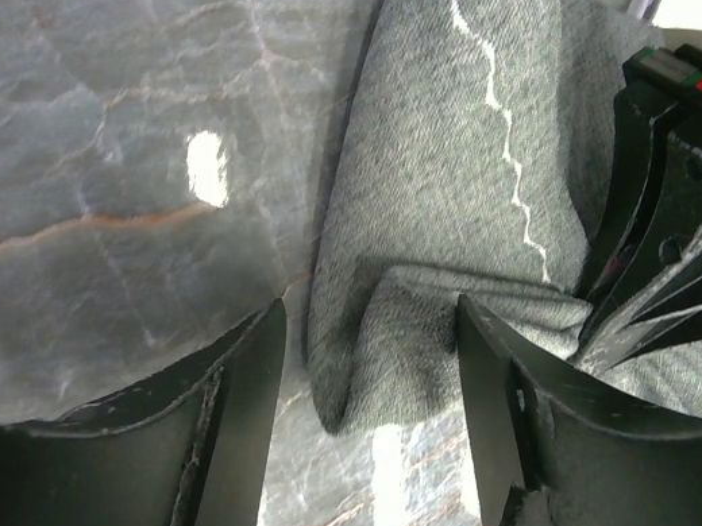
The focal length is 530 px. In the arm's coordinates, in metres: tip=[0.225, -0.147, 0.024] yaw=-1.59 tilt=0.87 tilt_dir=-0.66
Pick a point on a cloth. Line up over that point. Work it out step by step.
Cloth: pixel (473, 173)
Going straight down, the gripper lands at: (348, 302)
Error right in the picture ≈ 0.041 m
Error up in the picture ≈ 0.037 m
Picture right, in the arm's axes = (cos(yaw), sin(yaw)) = (cos(-1.59), sin(-1.59)) = (-0.019, -1.000)
Picture up, in the arm's axes = (-sin(yaw), cos(yaw)) = (1.000, -0.019)
Move = error right * picture right + error up * picture up = 0.041 * (-0.019, -1.000) + 0.037 * (1.000, -0.019) = (0.036, -0.042) m
New position = tip + move = (0.225, -0.147) + (0.036, -0.042) = (0.261, -0.189) m
Length of the move = sqrt(0.036^2 + (-0.042)^2) = 0.055 m
Lined up before the move (within 0.02 m)? 0.055 >= 0.02, so no
